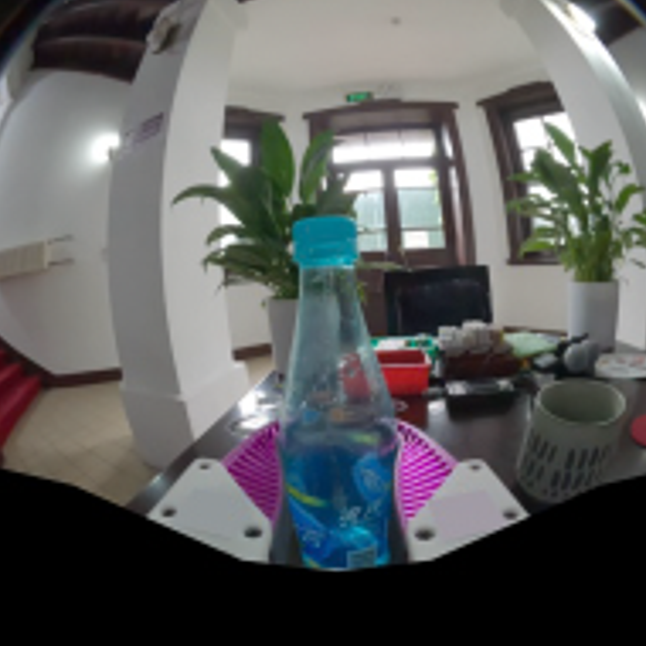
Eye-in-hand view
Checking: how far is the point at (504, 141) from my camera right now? 2.640 meters
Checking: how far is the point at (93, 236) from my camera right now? 2.180 meters
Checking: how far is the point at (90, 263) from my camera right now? 2.198 meters
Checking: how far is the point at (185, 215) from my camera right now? 0.828 meters
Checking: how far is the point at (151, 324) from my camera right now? 0.826 meters
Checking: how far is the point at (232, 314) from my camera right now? 3.532 meters
